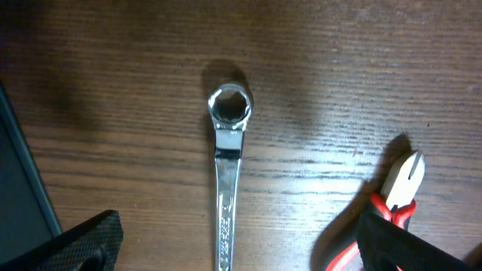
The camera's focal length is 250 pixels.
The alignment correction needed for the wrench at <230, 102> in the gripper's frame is 0.2 in to the left and 1.5 in up.
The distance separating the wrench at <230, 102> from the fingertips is 2.0 in.
